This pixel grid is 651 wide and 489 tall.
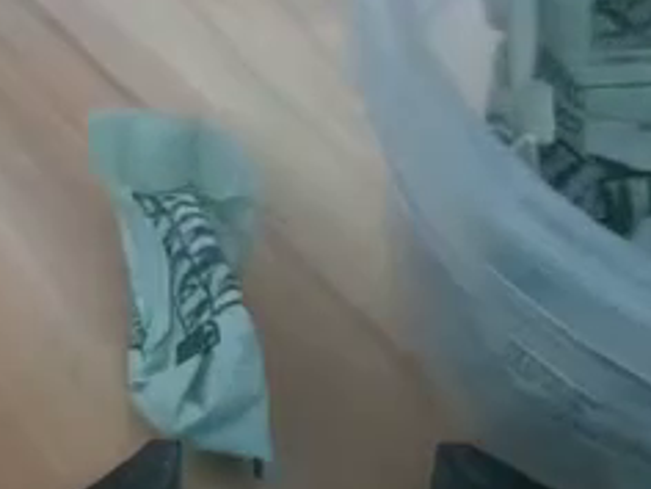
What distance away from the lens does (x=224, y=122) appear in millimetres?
146

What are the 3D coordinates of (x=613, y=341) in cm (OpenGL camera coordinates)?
(2.7, -0.9, -8.6)

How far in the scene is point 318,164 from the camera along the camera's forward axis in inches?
5.61

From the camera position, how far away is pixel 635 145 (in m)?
0.11

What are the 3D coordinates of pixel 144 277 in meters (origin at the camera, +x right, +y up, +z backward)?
(-0.024, -0.005, -0.119)

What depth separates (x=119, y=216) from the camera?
0.418 ft

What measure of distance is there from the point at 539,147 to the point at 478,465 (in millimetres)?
36

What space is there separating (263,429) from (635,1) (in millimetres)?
65

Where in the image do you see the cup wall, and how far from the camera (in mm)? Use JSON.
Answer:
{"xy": [635, 374], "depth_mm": 87}

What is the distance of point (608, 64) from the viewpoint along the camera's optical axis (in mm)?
107

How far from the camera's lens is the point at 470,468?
0.10m

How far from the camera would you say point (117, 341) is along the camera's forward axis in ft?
0.38

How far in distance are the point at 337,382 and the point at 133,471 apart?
0.03 m

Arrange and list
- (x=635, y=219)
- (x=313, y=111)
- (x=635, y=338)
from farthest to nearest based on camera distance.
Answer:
(x=313, y=111)
(x=635, y=219)
(x=635, y=338)

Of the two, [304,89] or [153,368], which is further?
[304,89]

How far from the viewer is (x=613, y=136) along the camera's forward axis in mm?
107

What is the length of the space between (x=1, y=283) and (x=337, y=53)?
2.87 inches

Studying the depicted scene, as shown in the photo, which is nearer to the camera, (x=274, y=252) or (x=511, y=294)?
(x=511, y=294)
